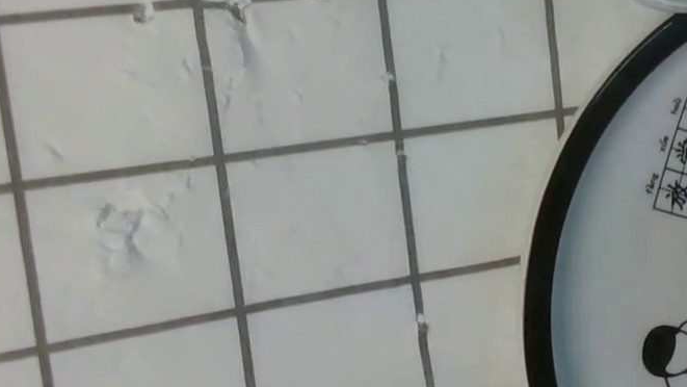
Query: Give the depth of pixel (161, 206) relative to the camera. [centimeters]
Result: That's 24.5 cm.
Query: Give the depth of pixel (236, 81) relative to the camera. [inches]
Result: Approximately 9.7 in.
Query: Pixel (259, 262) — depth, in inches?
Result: About 9.8 in.
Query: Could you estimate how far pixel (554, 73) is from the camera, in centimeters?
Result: That's 26.1 cm.
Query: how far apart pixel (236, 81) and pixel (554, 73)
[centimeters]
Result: Close to 8.8 cm.
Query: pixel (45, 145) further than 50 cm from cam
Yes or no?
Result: No
